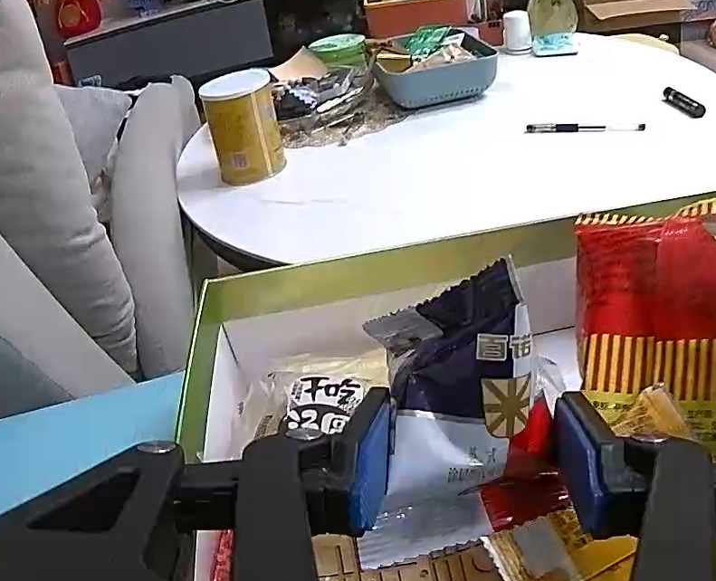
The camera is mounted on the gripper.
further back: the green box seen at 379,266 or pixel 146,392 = pixel 146,392
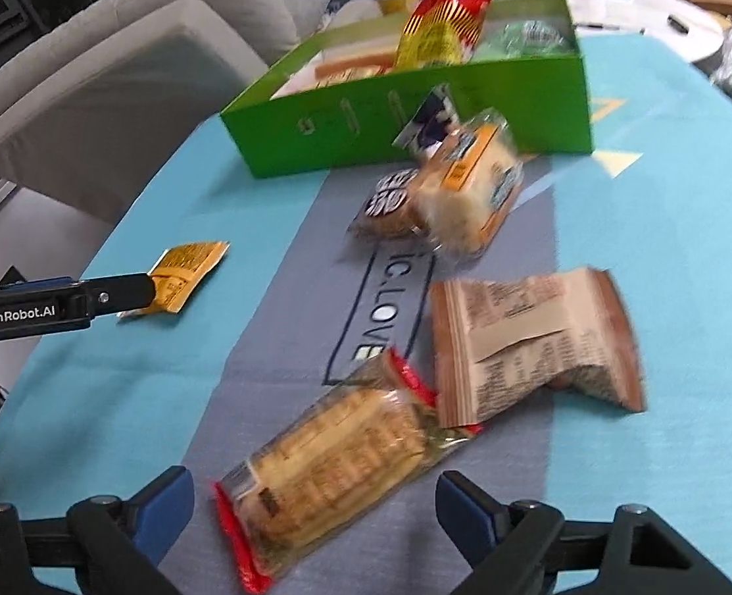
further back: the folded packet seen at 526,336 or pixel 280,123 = pixel 280,123
